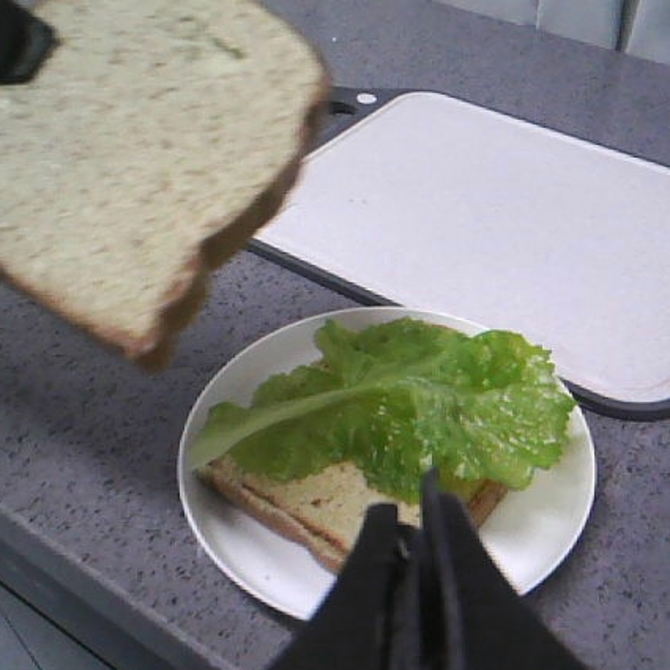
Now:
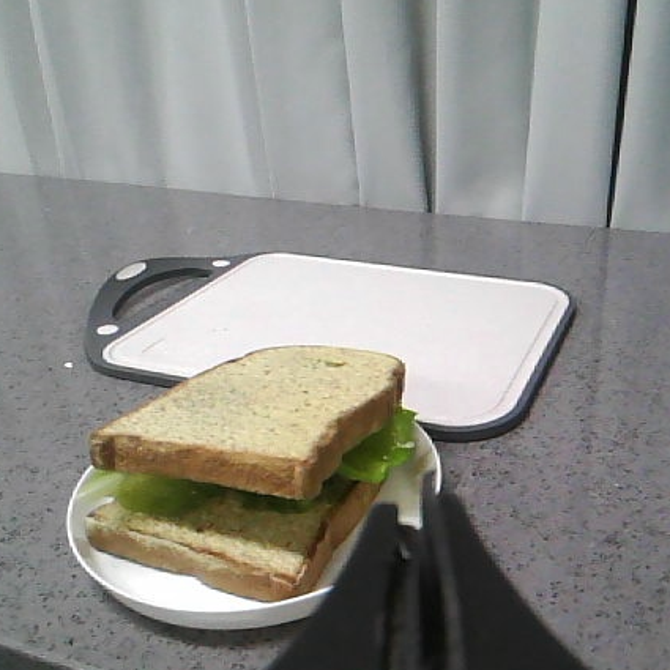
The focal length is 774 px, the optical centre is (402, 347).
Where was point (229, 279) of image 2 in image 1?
[373, 125]
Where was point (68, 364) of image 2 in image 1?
hidden
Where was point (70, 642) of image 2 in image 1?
[173, 601]
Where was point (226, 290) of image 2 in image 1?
[368, 141]
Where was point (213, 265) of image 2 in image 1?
[358, 100]
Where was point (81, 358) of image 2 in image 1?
hidden
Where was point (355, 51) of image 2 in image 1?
out of view
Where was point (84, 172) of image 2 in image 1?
out of view
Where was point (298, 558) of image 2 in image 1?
hidden
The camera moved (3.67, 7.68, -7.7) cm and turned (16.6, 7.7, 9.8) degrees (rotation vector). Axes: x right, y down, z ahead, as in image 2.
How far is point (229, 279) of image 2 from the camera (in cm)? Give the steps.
Same point in image 1: (373, 125)
Lens distortion: small
Without the rotation = (373, 125) rotated by (-16.6, -7.7, -9.8) degrees = (253, 369)
Parallax in y = 369 - 279 = 90 px
Pixels from centre = 369 - 347 = 22 px
Depth = (focal length * move down - pixels from centre * move ahead) / parallax = (774 * 7.68 - 22 * (-7.7)) / 90 = (5944.32 - (-169.4)) / 90 = 6113.72 / 90 = 67.9 cm
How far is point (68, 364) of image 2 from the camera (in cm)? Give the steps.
Same point in image 1: hidden, so can't triangulate
Depth ≈ 56.3 cm
